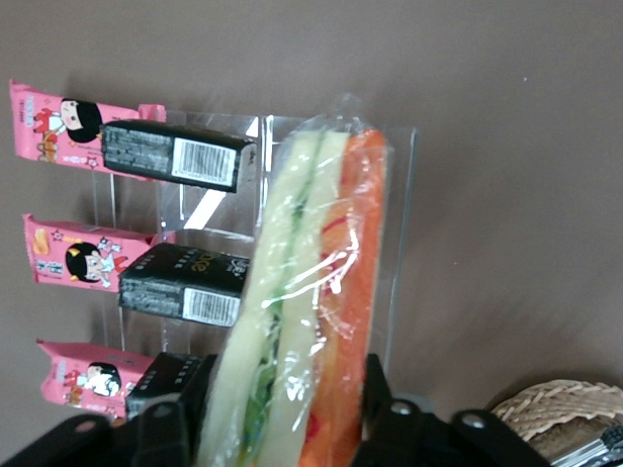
Determine whether the sandwich @ (309, 296) is positioned farther from the camera than pixel (521, 412). Answer yes or no.
no
In terms of distance to the camera, which is greater: pixel (507, 270) or pixel (159, 360)?
Between pixel (507, 270) and pixel (159, 360), the object deeper in the scene is pixel (507, 270).
So which is further, pixel (63, 296) or pixel (289, 263)?
Between pixel (289, 263) and pixel (63, 296), the one that lies farther from the camera is pixel (63, 296).
I'm trying to figure out if pixel (177, 297) or pixel (558, 391) is closer to the camera. Which?
Out of pixel (177, 297) and pixel (558, 391), closest to the camera is pixel (177, 297).
